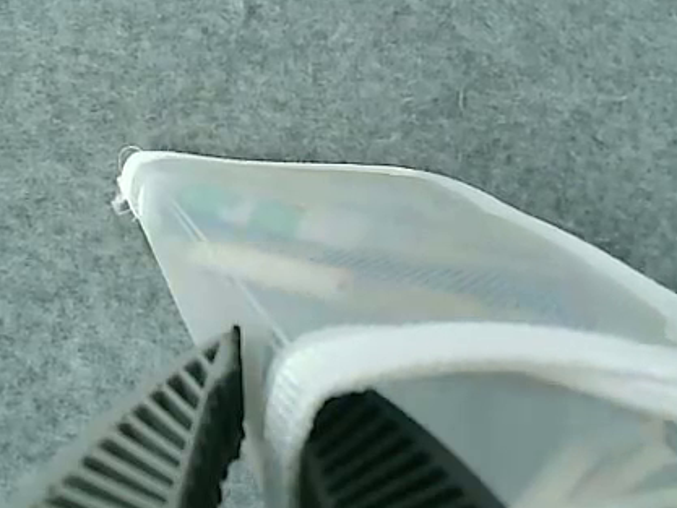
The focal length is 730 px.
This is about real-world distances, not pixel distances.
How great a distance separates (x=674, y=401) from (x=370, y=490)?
0.266ft

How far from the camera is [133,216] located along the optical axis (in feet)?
1.047

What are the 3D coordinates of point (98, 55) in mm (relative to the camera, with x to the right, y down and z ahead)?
(-112, -92, 343)

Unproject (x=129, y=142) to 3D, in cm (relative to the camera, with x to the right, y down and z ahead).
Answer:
(-9.5, -5.1, 33.1)

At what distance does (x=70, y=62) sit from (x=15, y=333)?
12.9 centimetres

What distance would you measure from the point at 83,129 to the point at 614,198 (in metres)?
0.252

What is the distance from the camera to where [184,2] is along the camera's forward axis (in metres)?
0.359

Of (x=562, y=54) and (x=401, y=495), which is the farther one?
(x=562, y=54)

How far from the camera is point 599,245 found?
1.156ft

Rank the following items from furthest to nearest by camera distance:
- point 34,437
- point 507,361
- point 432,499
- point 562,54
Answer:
point 562,54, point 34,437, point 507,361, point 432,499

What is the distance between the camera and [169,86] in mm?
343

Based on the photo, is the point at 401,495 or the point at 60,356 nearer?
the point at 401,495

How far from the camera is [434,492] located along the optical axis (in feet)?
0.302

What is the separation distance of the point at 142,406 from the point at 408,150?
0.259 meters

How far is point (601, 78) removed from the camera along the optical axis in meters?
0.380

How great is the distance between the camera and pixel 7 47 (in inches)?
13.29

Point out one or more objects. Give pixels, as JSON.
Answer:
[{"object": "white zipper band", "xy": [536, 357]}, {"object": "translucent white pouch", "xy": [457, 286]}]

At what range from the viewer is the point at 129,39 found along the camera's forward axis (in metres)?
0.348
